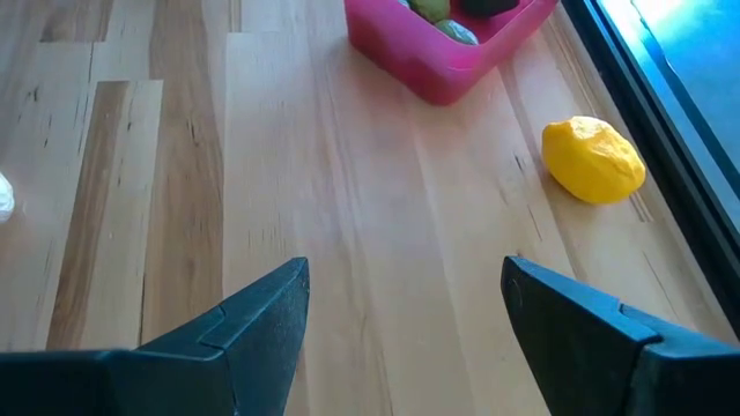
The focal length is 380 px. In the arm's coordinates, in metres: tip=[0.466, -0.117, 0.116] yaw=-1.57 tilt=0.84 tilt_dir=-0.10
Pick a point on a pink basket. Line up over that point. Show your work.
Pink basket: pixel (445, 53)
Where the gripper would land: (371, 336)
Error right in the picture ≈ 0.040 m
Error up in the picture ≈ 0.167 m
Picture right, in the arm's axes = (cos(yaw), sin(yaw)) = (cos(-1.57), sin(-1.57)) = (0.001, -1.000)
Picture up, in the arm's axes = (-sin(yaw), cos(yaw)) = (1.000, 0.001)
Move = error right × picture right + error up × picture up = 0.040 × (0.001, -1.000) + 0.167 × (1.000, 0.001) = (0.167, -0.040) m
New position = tip + move = (0.466, -0.117) + (0.167, -0.040) = (0.633, -0.157) m
Distance to move = √(0.167² + (-0.040)²) = 0.172 m
Lined up already (within 0.02 m)? 0.172 ≥ 0.02, so no
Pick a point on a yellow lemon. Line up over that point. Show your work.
Yellow lemon: pixel (593, 158)
Where the gripper would land: (371, 336)
Error right in the picture ≈ 0.137 m
Error up in the picture ≈ 0.104 m
Picture right, in the arm's axes = (cos(yaw), sin(yaw)) = (cos(-1.57), sin(-1.57)) = (0.001, -1.000)
Picture up, in the arm's axes = (-sin(yaw), cos(yaw)) = (1.000, 0.001)
Move = error right × picture right + error up × picture up = 0.137 × (0.001, -1.000) + 0.104 × (1.000, 0.001) = (0.104, -0.137) m
New position = tip + move = (0.466, -0.117) + (0.104, -0.137) = (0.570, -0.254) m
Distance to move = √(0.104² + (-0.137)²) = 0.172 m
Lined up already (within 0.02 m)? 0.172 ≥ 0.02, so no
